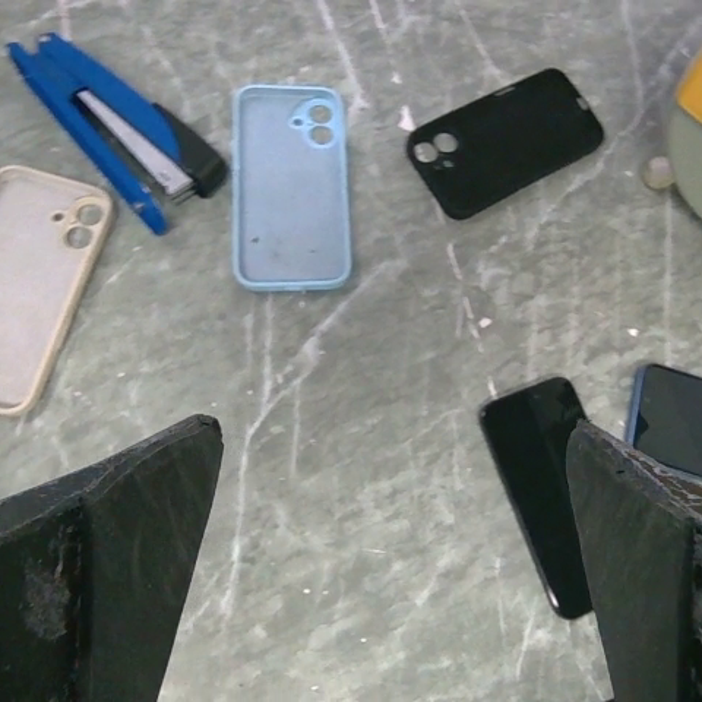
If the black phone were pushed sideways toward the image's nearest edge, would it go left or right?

Right

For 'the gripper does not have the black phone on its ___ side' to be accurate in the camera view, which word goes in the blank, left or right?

Left

